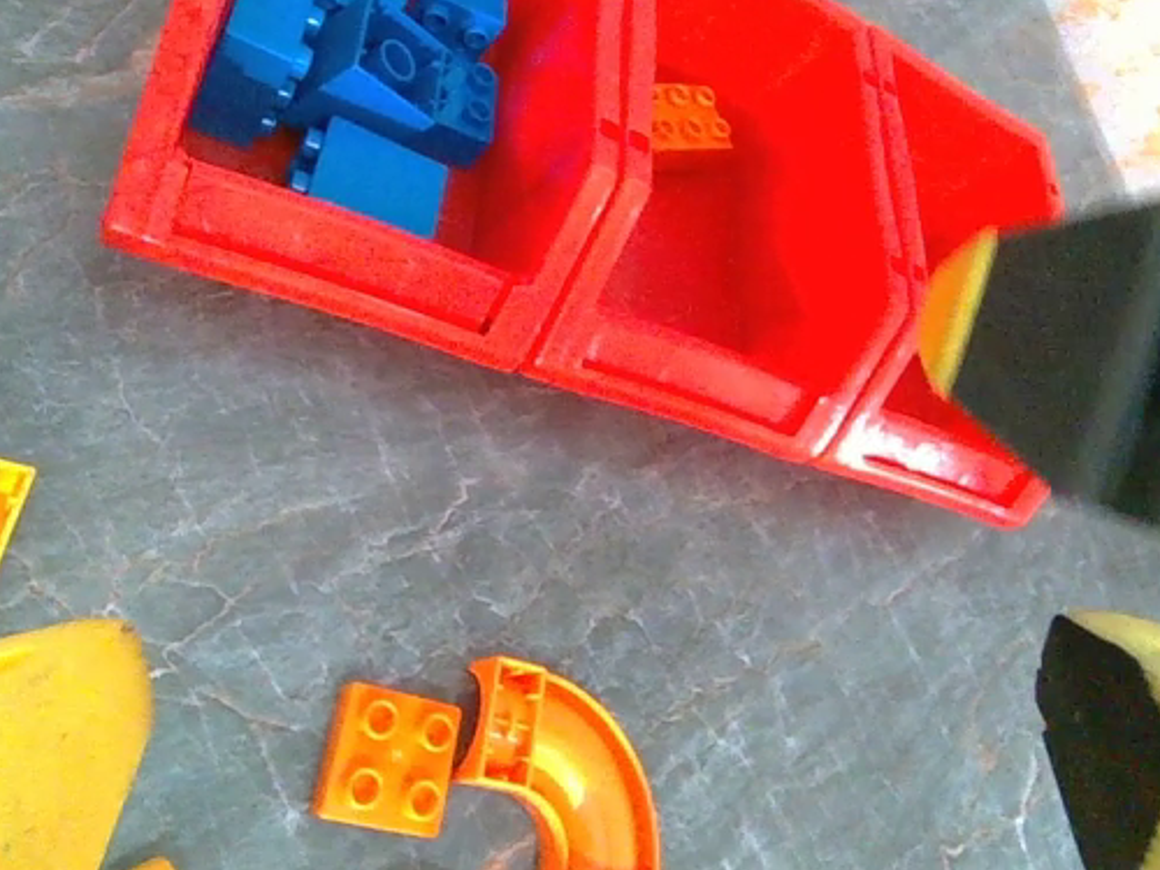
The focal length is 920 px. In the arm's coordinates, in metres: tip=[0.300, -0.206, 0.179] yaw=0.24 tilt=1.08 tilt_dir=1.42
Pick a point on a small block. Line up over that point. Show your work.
Small block: pixel (393, 741)
Spot straight below the gripper: (192, 752)
Error right in the picture ≈ 0.046 m
Error up in the picture ≈ 0.004 m
Picture right, in the arm's axes = (cos(yaw), sin(yaw)) = (cos(0.24), sin(0.24)) = (0.971, 0.238)
Picture up, in the arm's axes = (-sin(yaw), cos(yaw)) = (-0.238, 0.971)
Move = error right × picture right + error up × picture up = 0.046 × (0.971, 0.238) + 0.004 × (-0.238, 0.971) = (0.044, 0.015) m
New position = tip + move = (0.300, -0.206) + (0.044, 0.015) = (0.344, -0.191) m
Distance to move = √(0.044² + 0.015²) = 0.046 m
Already lined up (within 0.02 m)? 0.046 ≥ 0.02, so no
